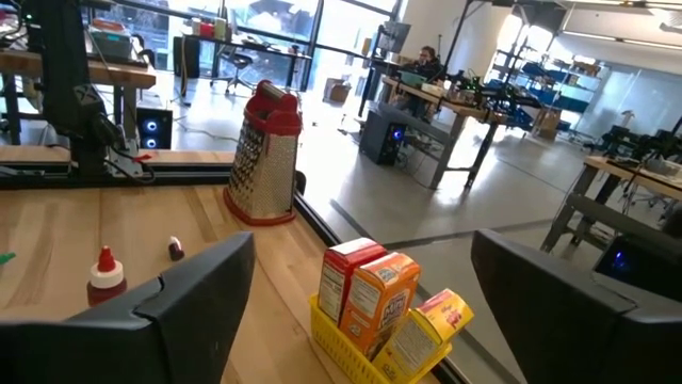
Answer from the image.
After the wrist spins the camera 360 degrees about its viewing axis, where does the red-labelled bottle at pixel x=108, y=284 appear, right or left?
Left
Bucketing x into two bins where bin 0 is the left half, which does the red-labelled bottle at pixel x=108, y=284 fall in, column 1 or column 0?
Column 0
